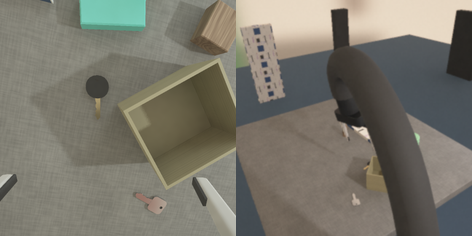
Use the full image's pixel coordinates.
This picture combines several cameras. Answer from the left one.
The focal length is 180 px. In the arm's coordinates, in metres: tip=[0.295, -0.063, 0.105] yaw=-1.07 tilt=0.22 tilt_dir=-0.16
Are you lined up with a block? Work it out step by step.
Block: at (113, 15)
Spot straight below the gripper: (102, 131)
Error right in the picture: about 0.012 m
Error up in the picture: about 0.126 m
Picture right, in the arm's axes = (cos(yaw), sin(yaw)) = (cos(-1.07), sin(-1.07)) = (0.480, -0.877)
Picture up, in the arm's axes = (-sin(yaw), cos(yaw)) = (0.877, 0.480)
Move = error right * picture right + error up * picture up = 0.012 * (0.480, -0.877) + 0.126 * (0.877, 0.480) = (0.116, 0.050) m
Goal = tip + move = (0.295, -0.063) + (0.116, 0.050) = (0.411, -0.013) m
Distance to move = sqrt(0.116^2 + 0.050^2) = 0.126 m
Lined up (within 0.02 m)? 0.126 >= 0.02, so no
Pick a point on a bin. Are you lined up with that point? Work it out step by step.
Bin: at (186, 121)
Spot straight below the gripper: (102, 131)
Error right in the picture: about 0.106 m
Error up in the picture: about 0.013 m
Picture right, in the arm's axes = (cos(yaw), sin(yaw)) = (cos(-1.07), sin(-1.07)) = (0.480, -0.877)
Picture up, in the arm's axes = (-sin(yaw), cos(yaw)) = (0.877, 0.480)
Move = error right * picture right + error up * picture up = 0.106 * (0.480, -0.877) + 0.013 * (0.877, 0.480) = (0.062, -0.087) m
Goal = tip + move = (0.295, -0.063) + (0.062, -0.087) = (0.357, -0.150) m
Distance to move = sqrt(0.062^2 + (-0.087)^2) = 0.107 m
Lined up (within 0.02 m)? 0.107 >= 0.02, so no
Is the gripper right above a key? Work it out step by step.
Key: at (97, 90)
Spot straight below the gripper: (102, 131)
Error right in the picture: about -0.006 m
Error up in the picture: about 0.050 m
Picture right, in the arm's axes = (cos(yaw), sin(yaw)) = (cos(-1.07), sin(-1.07)) = (0.480, -0.877)
Picture up, in the arm's axes = (-sin(yaw), cos(yaw)) = (0.877, 0.480)
Move = error right * picture right + error up * picture up = -0.006 * (0.480, -0.877) + 0.050 * (0.877, 0.480) = (0.041, 0.029) m
Goal = tip + move = (0.295, -0.063) + (0.041, 0.029) = (0.336, -0.034) m
Distance to move = sqrt(0.041^2 + 0.029^2) = 0.050 m
Lined up (within 0.02 m)? 0.050 >= 0.02, so no
